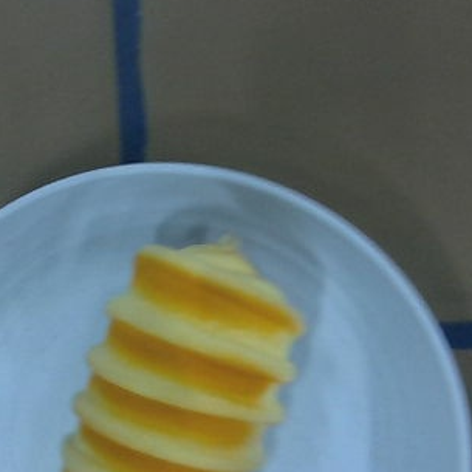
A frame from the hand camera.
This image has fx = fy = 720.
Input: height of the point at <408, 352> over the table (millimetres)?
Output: It's 23 mm up.
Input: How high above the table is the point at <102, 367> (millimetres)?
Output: It's 47 mm up.
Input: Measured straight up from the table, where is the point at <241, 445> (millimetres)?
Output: Its height is 41 mm.
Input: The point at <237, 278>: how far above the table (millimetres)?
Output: It's 37 mm up.
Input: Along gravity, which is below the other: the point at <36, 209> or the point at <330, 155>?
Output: It's the point at <330, 155>.
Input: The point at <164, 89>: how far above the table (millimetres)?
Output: Its height is 0 mm.
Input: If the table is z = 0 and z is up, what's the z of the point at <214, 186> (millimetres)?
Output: Its height is 27 mm.
